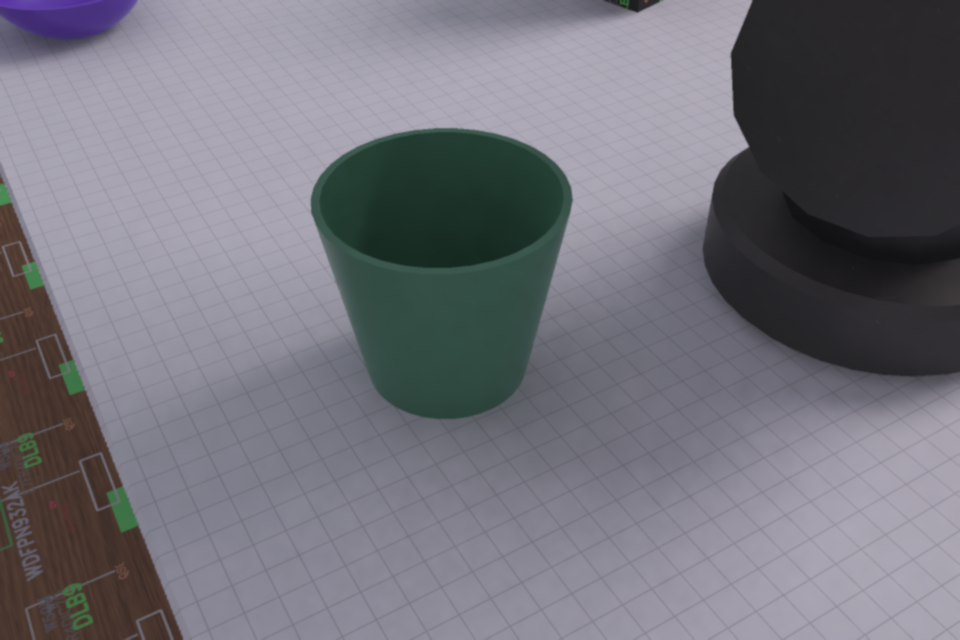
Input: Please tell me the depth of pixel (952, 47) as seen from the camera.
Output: approximately 11.5 in
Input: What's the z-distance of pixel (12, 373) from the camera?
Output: approximately 60.3 in
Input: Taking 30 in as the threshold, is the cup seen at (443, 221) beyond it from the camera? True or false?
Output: false
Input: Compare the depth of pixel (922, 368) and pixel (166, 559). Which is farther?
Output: pixel (922, 368)
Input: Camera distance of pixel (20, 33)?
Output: approximately 23.7 in
